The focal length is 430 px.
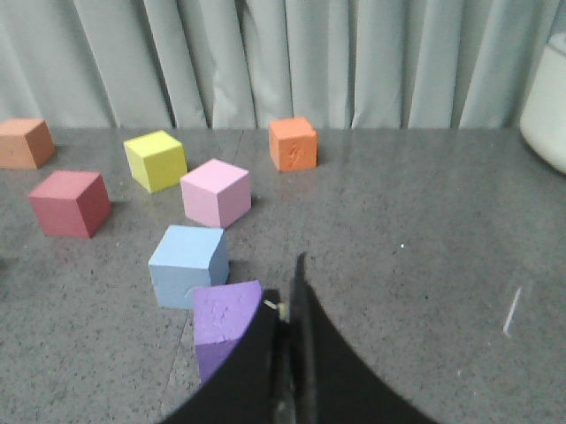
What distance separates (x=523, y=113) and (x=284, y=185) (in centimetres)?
40.0

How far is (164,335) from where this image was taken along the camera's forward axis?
0.413 meters

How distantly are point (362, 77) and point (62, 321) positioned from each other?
22.40 inches

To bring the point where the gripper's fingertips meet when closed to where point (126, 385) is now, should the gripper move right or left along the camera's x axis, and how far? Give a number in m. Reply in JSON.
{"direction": "left", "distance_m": 0.132}

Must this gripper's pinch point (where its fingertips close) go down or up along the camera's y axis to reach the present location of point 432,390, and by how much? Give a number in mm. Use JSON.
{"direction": "down", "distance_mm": 124}

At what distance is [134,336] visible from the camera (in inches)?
16.20

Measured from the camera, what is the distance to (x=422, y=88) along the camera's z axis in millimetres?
740

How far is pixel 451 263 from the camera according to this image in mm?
486

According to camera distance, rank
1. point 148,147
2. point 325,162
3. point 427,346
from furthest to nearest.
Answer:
point 325,162, point 148,147, point 427,346

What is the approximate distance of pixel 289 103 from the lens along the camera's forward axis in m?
0.774

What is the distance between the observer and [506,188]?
60.8cm

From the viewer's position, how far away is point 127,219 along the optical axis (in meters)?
0.566

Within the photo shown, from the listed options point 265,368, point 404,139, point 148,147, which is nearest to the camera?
point 265,368

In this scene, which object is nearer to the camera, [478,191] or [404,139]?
[478,191]

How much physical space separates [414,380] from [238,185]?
0.290 meters

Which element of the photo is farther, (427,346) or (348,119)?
(348,119)

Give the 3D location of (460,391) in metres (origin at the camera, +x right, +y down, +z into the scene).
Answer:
(0.148, 0.156, 0.360)

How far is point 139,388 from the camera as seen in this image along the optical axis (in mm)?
368

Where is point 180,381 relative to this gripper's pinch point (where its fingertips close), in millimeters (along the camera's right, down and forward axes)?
(-87, 121, 256)

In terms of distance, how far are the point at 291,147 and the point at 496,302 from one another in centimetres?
33.5

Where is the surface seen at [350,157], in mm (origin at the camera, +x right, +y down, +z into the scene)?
(112, -70, 694)

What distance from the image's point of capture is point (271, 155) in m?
0.697

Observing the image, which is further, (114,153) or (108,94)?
(108,94)

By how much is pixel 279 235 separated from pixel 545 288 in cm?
28.9

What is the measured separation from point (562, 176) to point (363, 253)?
0.349 meters

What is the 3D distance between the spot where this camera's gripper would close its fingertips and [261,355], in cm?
3.6

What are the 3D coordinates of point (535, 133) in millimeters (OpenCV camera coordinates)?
(378, -101, 650)
